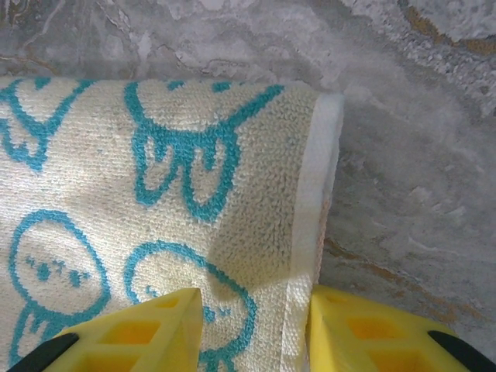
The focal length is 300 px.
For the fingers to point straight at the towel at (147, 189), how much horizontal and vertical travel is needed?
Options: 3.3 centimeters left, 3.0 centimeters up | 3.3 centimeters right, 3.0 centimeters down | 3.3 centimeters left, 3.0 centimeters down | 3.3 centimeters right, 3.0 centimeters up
3.3 centimeters left, 3.0 centimeters up

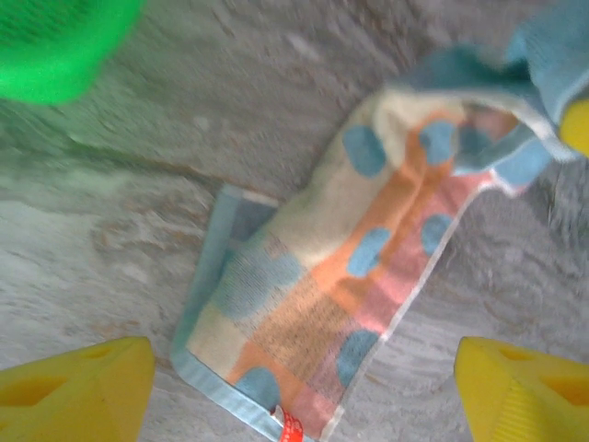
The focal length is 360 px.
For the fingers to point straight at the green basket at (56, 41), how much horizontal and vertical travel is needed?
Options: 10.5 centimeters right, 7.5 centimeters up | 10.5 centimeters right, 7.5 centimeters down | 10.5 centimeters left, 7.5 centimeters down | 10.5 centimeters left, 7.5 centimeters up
10.5 centimeters left, 7.5 centimeters up

